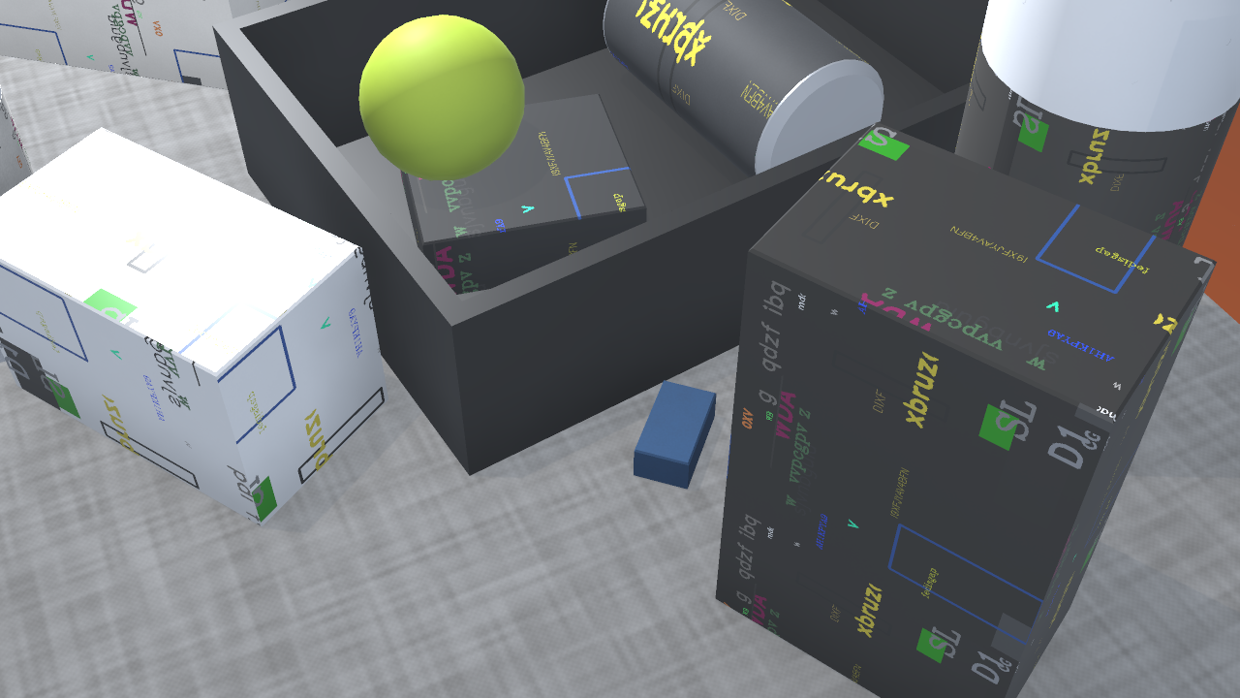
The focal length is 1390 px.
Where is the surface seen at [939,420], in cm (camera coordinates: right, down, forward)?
(7.8, 1.7, 33.8)

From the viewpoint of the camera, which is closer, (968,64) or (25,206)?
(25,206)

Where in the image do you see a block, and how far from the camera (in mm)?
(674, 434), 484 mm

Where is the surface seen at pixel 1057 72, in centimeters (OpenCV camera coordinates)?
(12.0, -7.6, 38.0)

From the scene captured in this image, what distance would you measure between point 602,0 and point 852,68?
149 mm

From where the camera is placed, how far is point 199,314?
43.6 centimetres

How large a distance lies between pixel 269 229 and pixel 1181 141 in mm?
285

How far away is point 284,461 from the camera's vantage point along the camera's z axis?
469 mm

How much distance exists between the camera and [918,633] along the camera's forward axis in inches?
15.60

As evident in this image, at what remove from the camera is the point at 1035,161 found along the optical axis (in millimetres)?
402

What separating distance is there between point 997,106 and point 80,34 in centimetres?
43.8

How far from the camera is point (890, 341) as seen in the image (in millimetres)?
332

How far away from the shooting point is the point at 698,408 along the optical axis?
0.493m

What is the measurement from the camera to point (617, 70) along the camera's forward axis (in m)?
0.654

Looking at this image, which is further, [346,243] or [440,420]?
[440,420]

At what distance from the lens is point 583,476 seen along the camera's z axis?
0.490 metres

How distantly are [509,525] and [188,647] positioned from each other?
0.361 ft

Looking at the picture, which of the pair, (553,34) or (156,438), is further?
(553,34)
